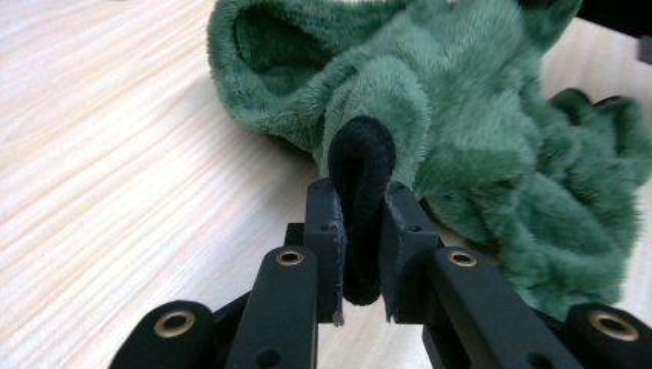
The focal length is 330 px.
Question: How far apart are the open hood at (268, 45) and the spot at (554, 34) in real space, point to point? Give it in centimeters. Tell me briefly.
Answer: 14.9cm or so.

Question: How far away does the spot at (651, 192) sit from the point where this was shot? Give it in centimeters. Tell me briefly.
Answer: 21.6cm from the camera.

Question: is the open hood at (268, 45) more distant from the lens than the spot at (462, 99)
Answer yes or no.
Answer: yes

